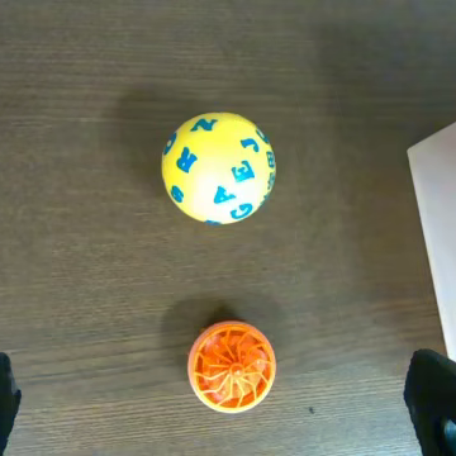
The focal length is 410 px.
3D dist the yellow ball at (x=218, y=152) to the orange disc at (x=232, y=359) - 4.6 inches
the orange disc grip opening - 2.0 inches
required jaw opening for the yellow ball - 2.5 inches
